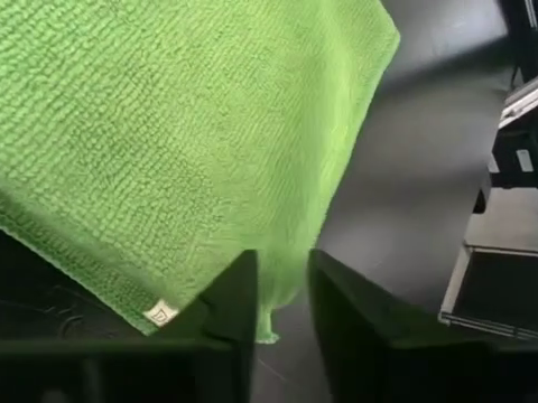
- Does the green cloth seen at (135, 127) come after or before the image centre in a right-to-left scan?
= after
- To remove the small white tag seen at (163, 309) from the shot by discarding one half, left or right, which half goes?
= left
- For the quickest grab of the green cloth seen at (135, 127), should the gripper parked at the right or left edge of the picture be used?
= left
- If the small white tag seen at (163, 309) were pushed directly toward the centre of the photo, which way would it move in the image, left or right?
= right
